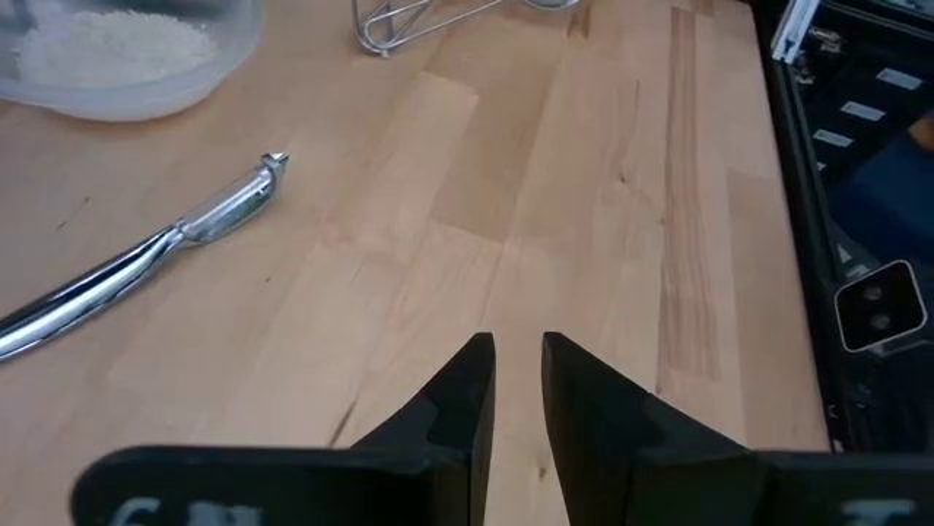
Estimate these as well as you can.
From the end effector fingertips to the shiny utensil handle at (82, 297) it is 202 millimetres.
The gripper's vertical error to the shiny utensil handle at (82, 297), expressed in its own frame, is 26 millimetres down.
